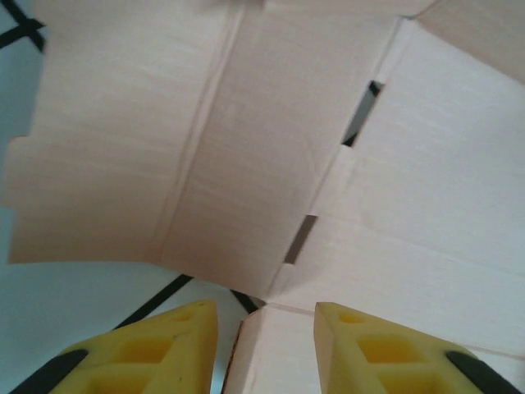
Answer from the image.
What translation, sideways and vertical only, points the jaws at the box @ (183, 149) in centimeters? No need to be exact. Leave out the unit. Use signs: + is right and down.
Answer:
-2, -4
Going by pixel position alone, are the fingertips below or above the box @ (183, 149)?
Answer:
Below.
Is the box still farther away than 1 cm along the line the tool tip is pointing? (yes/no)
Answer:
Yes.
